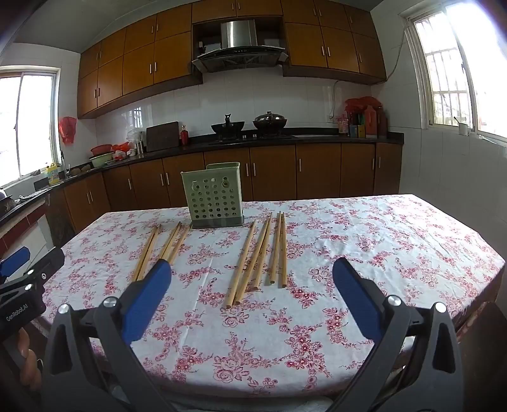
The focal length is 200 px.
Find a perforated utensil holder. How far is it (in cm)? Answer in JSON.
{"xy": [214, 189], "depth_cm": 41.7}
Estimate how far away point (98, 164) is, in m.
1.697
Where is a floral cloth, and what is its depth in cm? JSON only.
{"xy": [291, 341], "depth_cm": 17.7}
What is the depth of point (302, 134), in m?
1.942
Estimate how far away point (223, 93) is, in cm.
178.4
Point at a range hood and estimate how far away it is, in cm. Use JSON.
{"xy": [240, 52], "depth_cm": 127.6}
